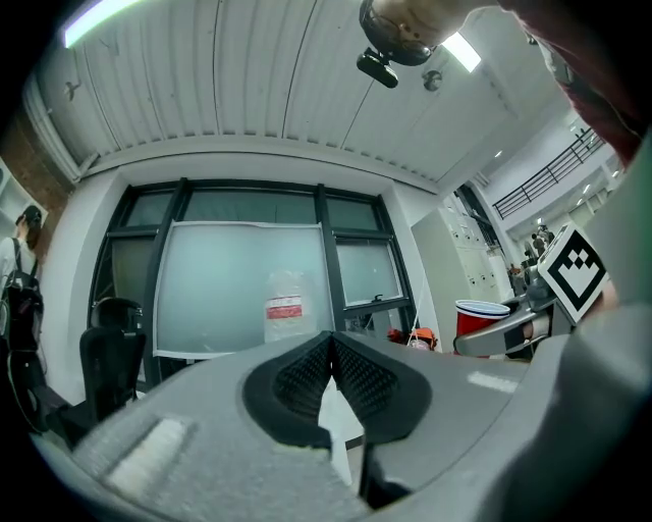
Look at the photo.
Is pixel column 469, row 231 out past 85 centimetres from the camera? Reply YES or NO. YES.
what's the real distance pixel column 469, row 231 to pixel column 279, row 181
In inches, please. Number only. 90.2
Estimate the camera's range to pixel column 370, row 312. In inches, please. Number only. 56.4
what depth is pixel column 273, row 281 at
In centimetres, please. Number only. 70.7
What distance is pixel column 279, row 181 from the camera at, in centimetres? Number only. 171.9
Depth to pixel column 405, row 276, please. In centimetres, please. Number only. 168.9
